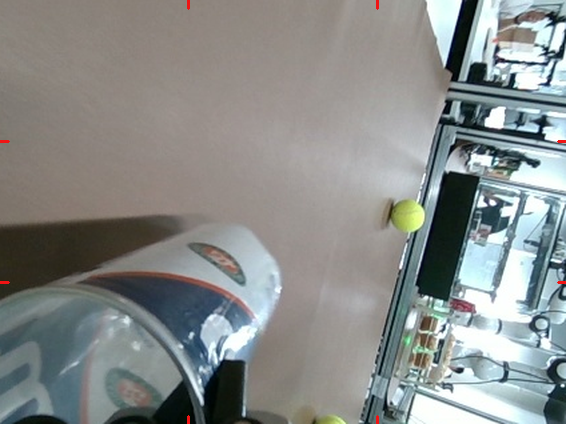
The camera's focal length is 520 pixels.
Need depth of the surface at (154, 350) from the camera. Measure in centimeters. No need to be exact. 23
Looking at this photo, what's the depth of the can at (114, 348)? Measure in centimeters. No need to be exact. 22
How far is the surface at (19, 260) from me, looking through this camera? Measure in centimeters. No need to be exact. 21
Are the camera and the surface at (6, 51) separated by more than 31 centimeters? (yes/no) no
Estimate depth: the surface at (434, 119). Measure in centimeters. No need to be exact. 139
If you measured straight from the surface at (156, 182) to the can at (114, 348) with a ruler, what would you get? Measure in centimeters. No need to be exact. 10
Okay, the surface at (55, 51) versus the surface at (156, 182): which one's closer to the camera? surface at (55, 51)
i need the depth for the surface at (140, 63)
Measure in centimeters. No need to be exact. 25
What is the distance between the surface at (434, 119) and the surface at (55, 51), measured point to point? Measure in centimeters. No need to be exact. 130
